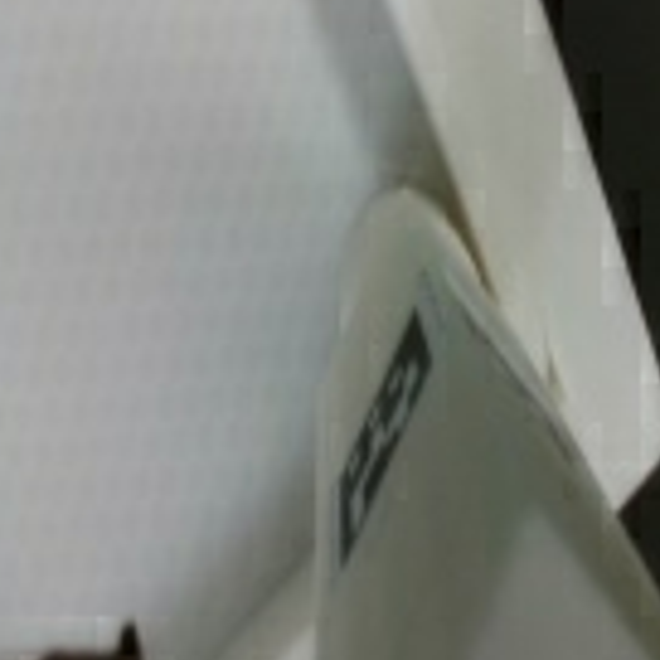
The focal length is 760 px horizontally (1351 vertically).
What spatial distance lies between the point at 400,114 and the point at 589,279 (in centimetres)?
5.1

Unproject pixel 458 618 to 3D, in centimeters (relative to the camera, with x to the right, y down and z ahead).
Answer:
(1.1, 1.4, 6.5)

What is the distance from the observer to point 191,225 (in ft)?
0.63

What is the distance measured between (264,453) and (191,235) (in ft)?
0.12

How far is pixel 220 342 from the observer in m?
0.20

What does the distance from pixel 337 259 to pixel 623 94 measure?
77 mm

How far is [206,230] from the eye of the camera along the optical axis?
0.19m

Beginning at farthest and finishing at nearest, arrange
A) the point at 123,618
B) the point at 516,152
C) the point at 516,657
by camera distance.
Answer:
the point at 123,618, the point at 516,152, the point at 516,657

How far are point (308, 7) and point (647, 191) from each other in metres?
0.09

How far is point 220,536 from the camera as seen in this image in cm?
20.4

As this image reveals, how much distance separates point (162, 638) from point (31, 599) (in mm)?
33

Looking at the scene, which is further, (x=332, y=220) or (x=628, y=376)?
(x=332, y=220)

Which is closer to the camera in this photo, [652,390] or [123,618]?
[652,390]

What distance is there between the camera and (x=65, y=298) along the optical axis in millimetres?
195

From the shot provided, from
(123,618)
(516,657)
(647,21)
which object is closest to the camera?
(516,657)

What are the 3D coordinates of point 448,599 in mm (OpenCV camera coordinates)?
(11, 14, 68)

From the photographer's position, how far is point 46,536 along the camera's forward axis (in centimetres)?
20.4

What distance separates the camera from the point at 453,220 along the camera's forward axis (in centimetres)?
18.6

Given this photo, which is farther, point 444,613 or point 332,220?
point 332,220

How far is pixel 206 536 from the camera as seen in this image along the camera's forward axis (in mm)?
204

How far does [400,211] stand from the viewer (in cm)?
17.7

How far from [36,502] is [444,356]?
0.473 feet

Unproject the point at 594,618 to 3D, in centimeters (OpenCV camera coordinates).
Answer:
(2.2, 1.3, 6.2)
